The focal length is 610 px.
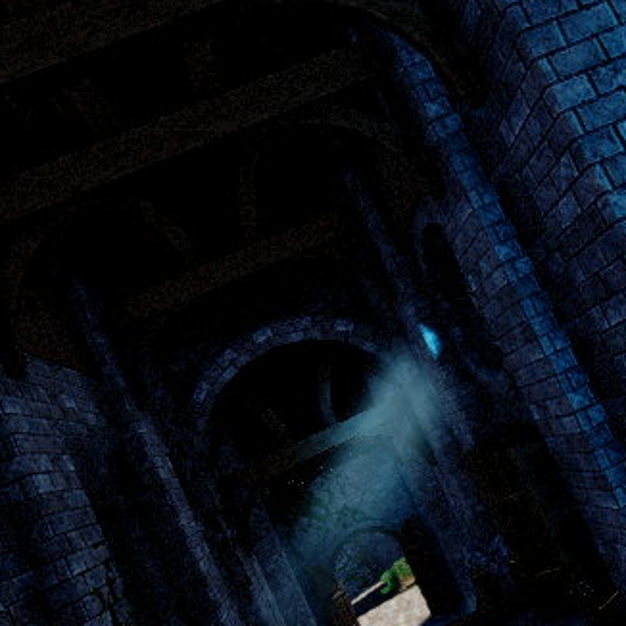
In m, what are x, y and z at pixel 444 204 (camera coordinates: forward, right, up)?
(6.31, 1.35, 1.05)

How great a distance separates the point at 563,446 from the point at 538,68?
3459mm

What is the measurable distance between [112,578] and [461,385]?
5585 mm

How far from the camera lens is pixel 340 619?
1903 cm

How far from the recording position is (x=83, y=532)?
557 cm

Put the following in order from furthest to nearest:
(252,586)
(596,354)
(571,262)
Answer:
1. (252,586)
2. (596,354)
3. (571,262)

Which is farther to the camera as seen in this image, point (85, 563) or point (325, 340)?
point (325, 340)

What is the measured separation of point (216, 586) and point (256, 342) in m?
5.01

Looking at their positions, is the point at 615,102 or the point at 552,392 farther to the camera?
the point at 552,392

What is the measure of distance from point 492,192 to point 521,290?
95cm

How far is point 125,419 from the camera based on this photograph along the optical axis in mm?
9108

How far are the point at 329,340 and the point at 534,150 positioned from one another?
8.51 metres

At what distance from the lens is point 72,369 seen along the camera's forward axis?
27.7 feet

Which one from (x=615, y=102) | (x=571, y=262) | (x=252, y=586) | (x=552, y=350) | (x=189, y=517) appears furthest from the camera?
(x=252, y=586)

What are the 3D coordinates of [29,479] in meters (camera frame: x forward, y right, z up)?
(5.21, -2.35, -1.43)

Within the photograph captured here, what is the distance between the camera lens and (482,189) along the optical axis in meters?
5.74

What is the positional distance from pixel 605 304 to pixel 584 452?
1.84 m

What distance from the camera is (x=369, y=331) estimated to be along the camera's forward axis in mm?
12512

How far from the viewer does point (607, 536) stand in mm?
5443

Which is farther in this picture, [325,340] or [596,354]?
[325,340]

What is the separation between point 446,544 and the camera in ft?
56.4

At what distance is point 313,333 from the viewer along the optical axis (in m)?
12.5

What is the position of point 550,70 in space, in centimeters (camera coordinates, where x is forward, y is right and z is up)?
(387, 146, 145)
